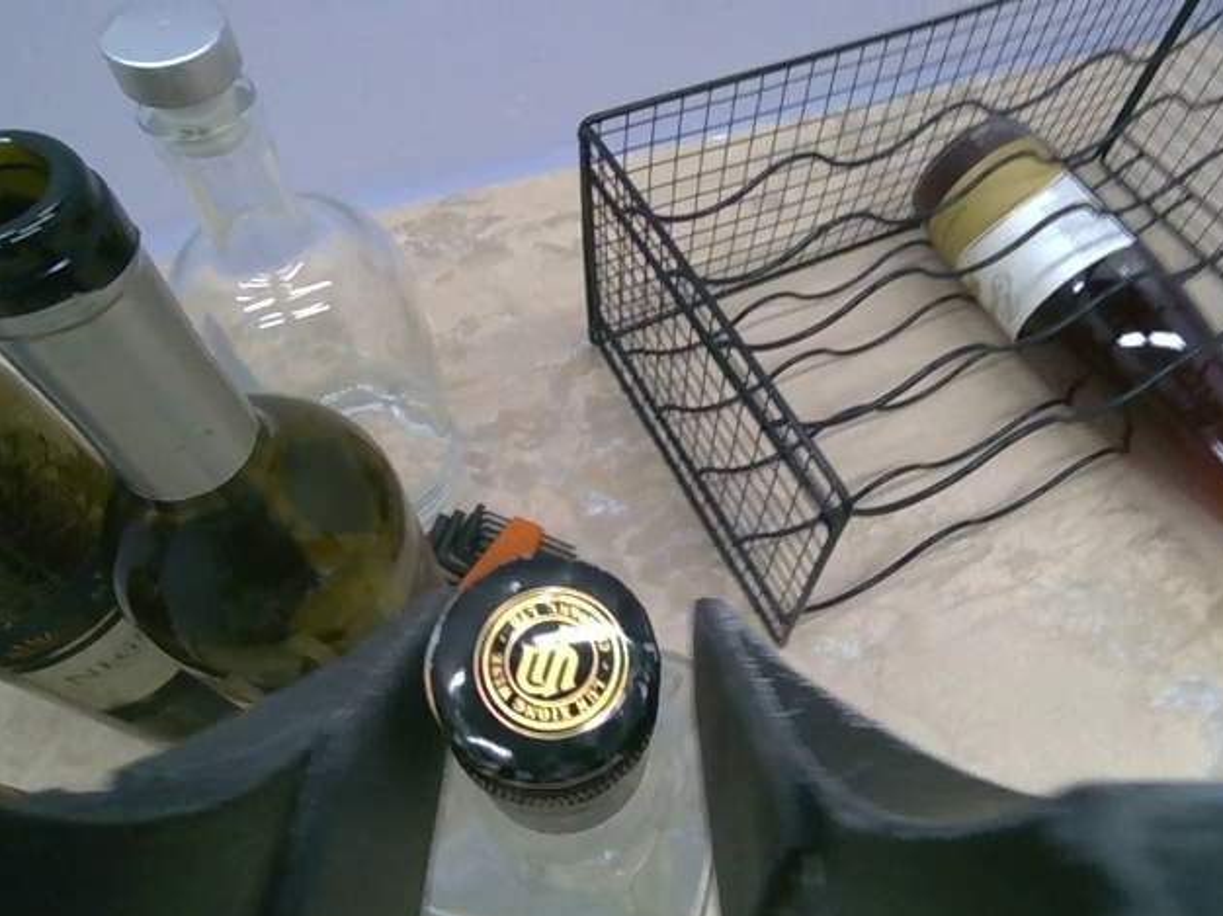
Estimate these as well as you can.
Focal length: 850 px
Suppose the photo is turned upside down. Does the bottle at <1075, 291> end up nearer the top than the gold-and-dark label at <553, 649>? no
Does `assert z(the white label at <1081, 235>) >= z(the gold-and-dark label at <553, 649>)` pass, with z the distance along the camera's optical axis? yes
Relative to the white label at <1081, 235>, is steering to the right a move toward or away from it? toward
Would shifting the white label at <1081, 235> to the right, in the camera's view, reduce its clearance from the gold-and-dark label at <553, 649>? no
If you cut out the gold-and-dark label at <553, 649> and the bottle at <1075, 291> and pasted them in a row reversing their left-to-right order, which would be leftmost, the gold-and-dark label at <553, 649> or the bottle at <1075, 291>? the bottle
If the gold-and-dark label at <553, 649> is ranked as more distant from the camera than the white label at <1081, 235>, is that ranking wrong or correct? wrong
